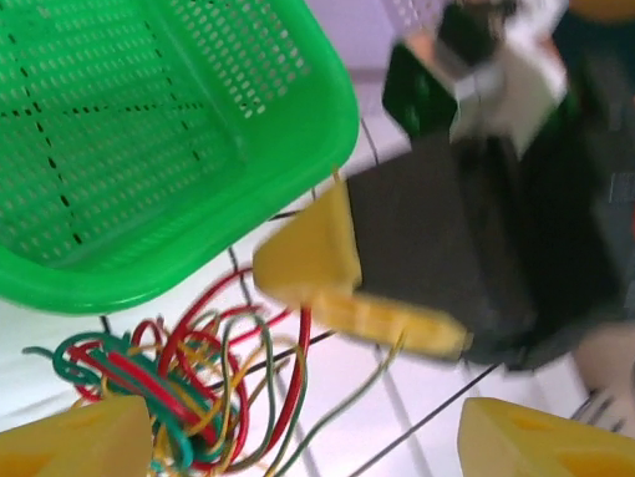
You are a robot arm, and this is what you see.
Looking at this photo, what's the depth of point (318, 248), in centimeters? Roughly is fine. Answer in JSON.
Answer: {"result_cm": 14}
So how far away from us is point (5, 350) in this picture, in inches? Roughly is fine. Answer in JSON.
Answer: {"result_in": 10}
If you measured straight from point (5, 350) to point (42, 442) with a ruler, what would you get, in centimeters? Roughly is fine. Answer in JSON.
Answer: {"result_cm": 22}
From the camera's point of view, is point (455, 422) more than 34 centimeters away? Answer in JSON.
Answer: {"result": true}
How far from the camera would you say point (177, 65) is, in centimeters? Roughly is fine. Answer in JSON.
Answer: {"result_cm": 37}
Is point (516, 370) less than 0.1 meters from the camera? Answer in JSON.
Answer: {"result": false}
